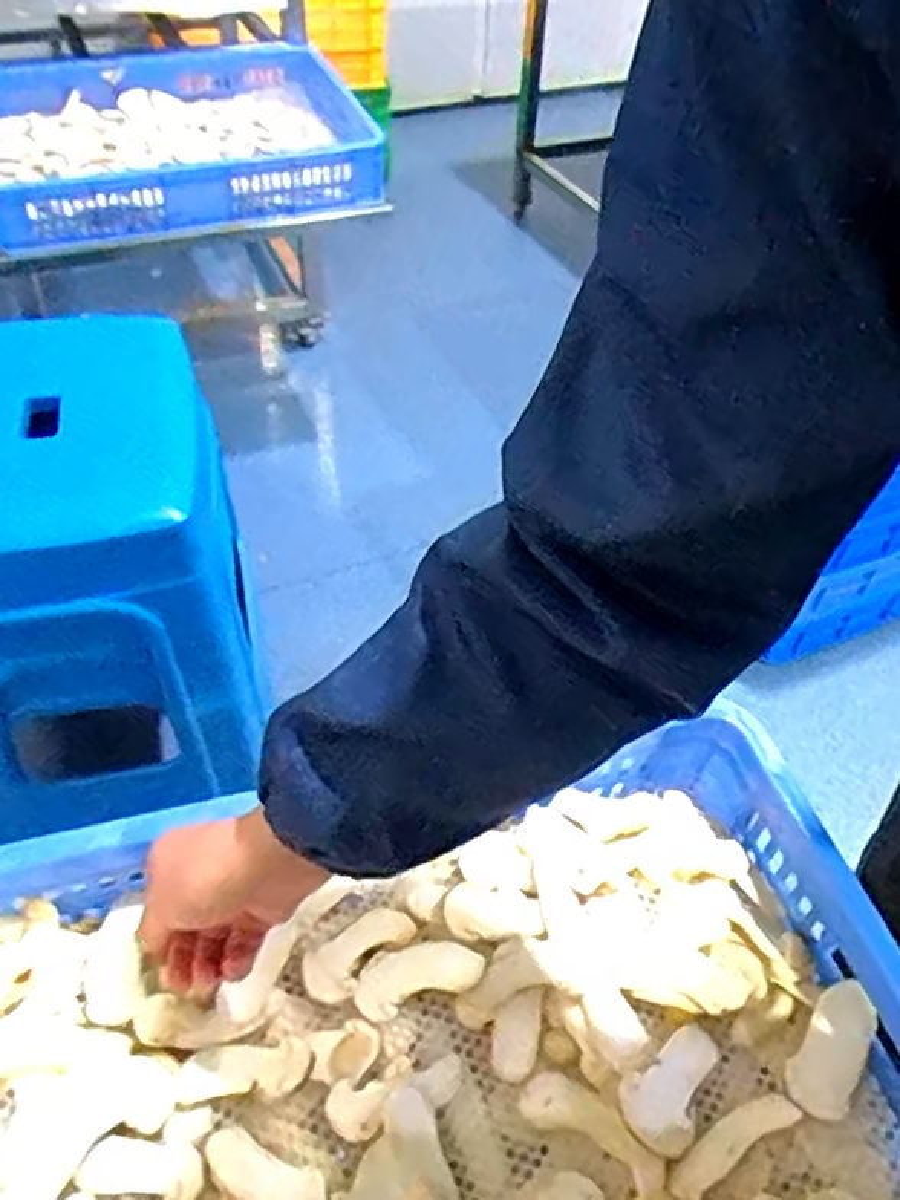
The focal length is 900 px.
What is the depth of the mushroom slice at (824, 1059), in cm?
49.9
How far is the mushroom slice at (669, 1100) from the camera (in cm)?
48.2
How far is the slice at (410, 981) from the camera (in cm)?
51.5
